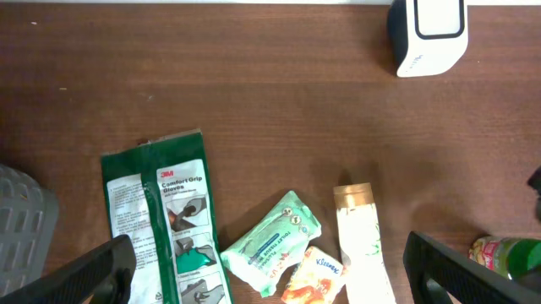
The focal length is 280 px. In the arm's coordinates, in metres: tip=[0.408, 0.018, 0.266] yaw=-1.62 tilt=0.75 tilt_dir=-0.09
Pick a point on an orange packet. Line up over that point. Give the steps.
Orange packet: at (316, 282)
Where the gripper would land: (261, 238)
Offset right in the image ≈ 0.068 m
Offset up in the image ≈ -0.050 m
Image right, in the arm's axes = (cos(yaw), sin(yaw)) = (cos(-1.62), sin(-1.62)) = (-0.049, -0.999)
Image up, in the arm's axes = (-sin(yaw), cos(yaw)) = (0.999, -0.049)
Move = offset right * image right + offset up * image up = 0.068 * (-0.049, -0.999) + (-0.050) * (0.999, -0.049) = (-0.053, -0.065) m
New position = tip + move = (0.408, 0.018) + (-0.053, -0.065) = (0.355, -0.047) m
Length of the move = sqrt((-0.053)^2 + (-0.065)^2) = 0.084 m
Lined up already (within 0.02 m)? 0.084 >= 0.02, so no
